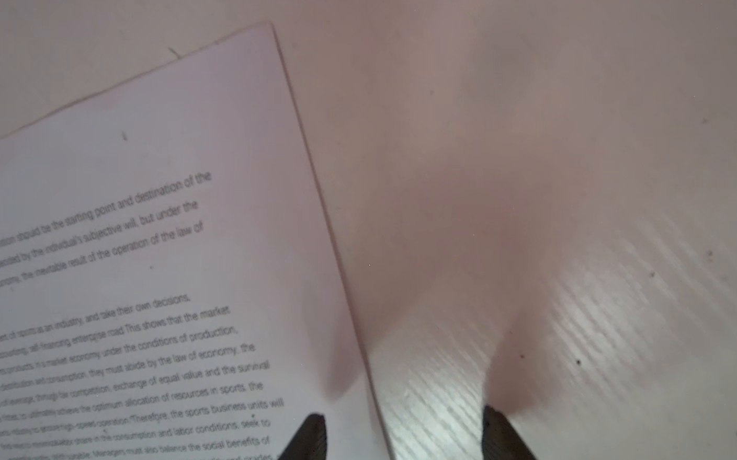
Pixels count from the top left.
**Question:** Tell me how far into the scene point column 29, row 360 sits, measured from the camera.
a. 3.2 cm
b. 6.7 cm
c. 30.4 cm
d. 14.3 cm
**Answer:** d.

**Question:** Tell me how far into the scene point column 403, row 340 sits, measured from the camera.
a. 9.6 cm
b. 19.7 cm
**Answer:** a.

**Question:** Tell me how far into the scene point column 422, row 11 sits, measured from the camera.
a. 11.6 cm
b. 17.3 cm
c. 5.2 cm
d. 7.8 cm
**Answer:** d.

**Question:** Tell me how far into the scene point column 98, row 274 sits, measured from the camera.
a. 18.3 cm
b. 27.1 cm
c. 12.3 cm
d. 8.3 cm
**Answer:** c.

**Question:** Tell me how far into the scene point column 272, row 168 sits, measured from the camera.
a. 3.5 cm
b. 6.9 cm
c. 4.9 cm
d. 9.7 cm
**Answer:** d.

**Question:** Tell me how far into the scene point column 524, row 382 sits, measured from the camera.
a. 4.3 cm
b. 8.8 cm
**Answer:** b.

